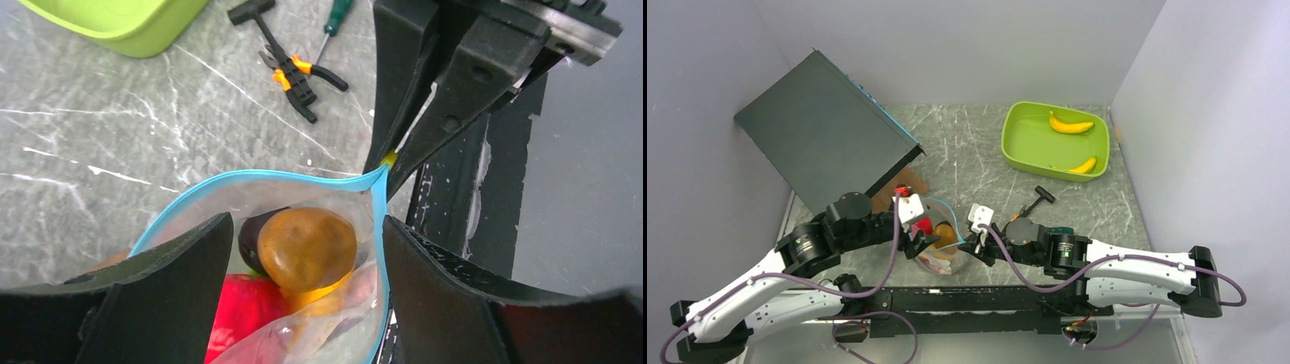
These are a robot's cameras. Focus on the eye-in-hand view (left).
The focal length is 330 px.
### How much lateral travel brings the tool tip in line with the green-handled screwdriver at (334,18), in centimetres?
2.2 cm right

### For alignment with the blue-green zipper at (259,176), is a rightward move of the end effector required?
no

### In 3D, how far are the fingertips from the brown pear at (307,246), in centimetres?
about 7.2 cm

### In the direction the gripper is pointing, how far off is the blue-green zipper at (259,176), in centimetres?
about 3.6 cm

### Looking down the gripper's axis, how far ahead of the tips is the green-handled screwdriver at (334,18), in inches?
about 15.3 in

